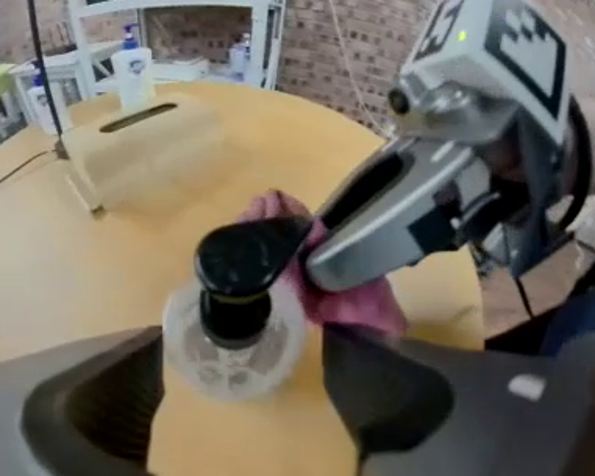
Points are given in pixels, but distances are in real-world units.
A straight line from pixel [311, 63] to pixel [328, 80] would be 14.6 centimetres long.
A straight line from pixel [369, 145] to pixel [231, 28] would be 123.4 centimetres long.
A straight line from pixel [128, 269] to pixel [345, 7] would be 151.1 centimetres long.
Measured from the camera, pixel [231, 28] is 101.4 centimetres away.
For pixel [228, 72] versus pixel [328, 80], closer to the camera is pixel [228, 72].
